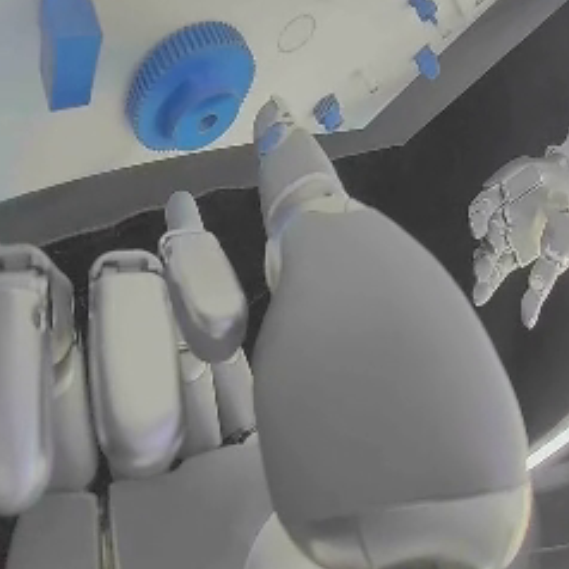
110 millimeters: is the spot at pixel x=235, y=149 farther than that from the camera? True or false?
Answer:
True.
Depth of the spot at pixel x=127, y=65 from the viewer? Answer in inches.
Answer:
4.1
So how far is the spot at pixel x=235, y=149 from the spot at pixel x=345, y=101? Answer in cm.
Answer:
11.7
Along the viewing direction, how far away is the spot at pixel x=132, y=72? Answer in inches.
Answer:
4.3
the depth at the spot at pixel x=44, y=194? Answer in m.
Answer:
0.138
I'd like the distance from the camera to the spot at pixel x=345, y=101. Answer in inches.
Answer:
10.9
